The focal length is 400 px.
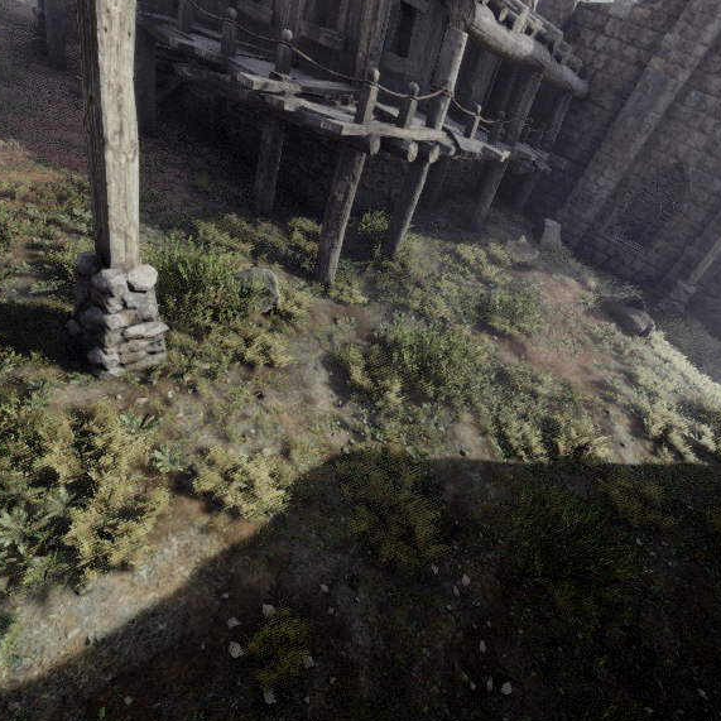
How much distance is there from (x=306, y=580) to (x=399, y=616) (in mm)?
1062

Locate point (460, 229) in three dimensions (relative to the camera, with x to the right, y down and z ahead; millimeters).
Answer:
(3308, -4337, 13319)

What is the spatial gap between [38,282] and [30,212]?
159 centimetres

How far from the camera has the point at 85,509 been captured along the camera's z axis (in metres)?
3.32

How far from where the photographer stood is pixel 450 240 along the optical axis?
12.2m

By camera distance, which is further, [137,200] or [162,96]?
[162,96]

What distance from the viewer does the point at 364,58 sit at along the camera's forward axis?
865 cm

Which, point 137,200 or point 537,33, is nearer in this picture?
point 137,200

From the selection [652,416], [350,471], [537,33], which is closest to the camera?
[350,471]

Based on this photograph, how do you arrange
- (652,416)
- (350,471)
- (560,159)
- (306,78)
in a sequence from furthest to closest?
(560,159) → (306,78) → (652,416) → (350,471)

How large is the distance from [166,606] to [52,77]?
1518cm

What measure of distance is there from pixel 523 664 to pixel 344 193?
727 cm

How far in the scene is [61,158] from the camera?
7987 millimetres

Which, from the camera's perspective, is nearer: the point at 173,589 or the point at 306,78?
the point at 173,589

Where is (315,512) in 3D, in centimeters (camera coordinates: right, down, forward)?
(-51, 173, 461)

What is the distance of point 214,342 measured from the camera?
545 centimetres

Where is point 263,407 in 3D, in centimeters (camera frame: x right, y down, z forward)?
(-127, 61, 530)

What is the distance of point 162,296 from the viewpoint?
5.75 m

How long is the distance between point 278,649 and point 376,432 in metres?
2.97

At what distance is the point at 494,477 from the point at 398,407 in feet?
5.82

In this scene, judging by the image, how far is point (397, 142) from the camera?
24.4ft

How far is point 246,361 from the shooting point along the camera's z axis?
18.8 ft

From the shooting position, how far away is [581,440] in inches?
267
